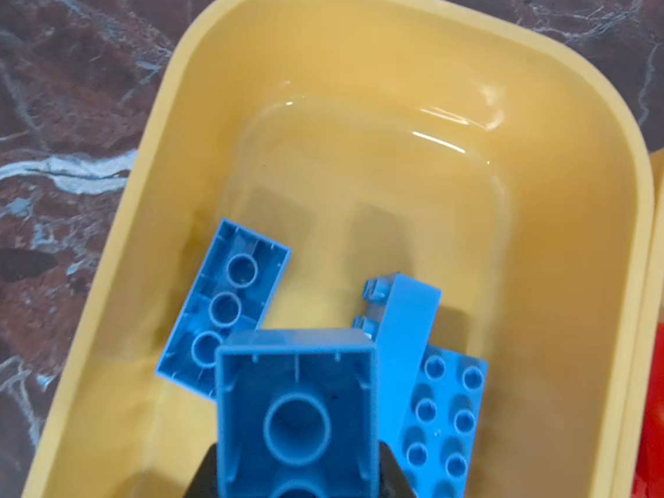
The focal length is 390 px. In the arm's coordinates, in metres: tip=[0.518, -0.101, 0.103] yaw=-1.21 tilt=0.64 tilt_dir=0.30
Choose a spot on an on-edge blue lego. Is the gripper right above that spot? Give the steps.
On-edge blue lego: at (273, 463)
Spot straight below the gripper: (288, 397)
Gap right in the picture ≈ -0.005 m
Gap up in the picture ≈ 0.008 m (as if seen from straight overhead; perspective puts the point's pixel below the landing spot)
Picture right, in the arm's axes = (cos(yaw), sin(yaw)) = (cos(-1.21), sin(-1.21)) = (0.353, -0.936)
Picture up, in the arm's axes = (-sin(yaw), cos(yaw)) = (0.936, 0.353)
Move = gap right × picture right + gap up × picture up = -0.005 × (0.353, -0.936) + 0.008 × (0.936, 0.353) = (0.006, 0.008) m
Goal = tip + move = (0.518, -0.101) + (0.006, 0.008) = (0.524, -0.093) m
Distance to move = √(0.006² + 0.008²) = 0.010 m
Lined up (within 0.02 m)? 0.010 < 0.02, so yes
